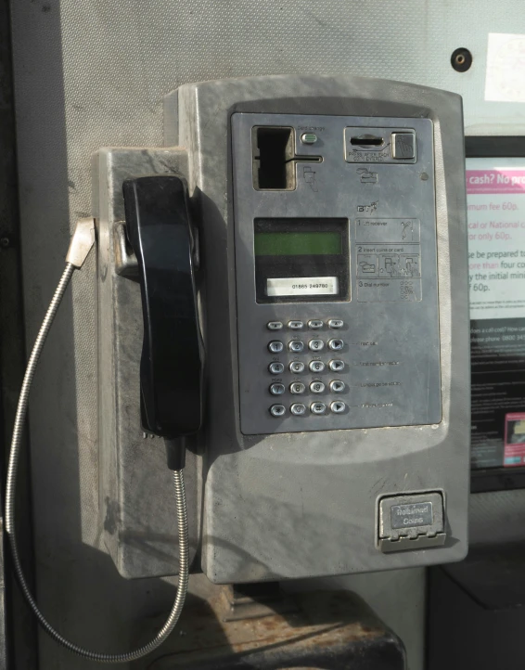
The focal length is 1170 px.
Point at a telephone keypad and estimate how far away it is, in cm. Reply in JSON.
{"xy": [307, 367], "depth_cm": 100.2}
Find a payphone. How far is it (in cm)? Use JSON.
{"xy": [287, 331], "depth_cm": 99.8}
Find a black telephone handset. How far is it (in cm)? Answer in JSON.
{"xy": [167, 309], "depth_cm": 94.5}
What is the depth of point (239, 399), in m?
0.987
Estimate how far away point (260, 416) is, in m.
0.992
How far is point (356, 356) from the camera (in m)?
1.015
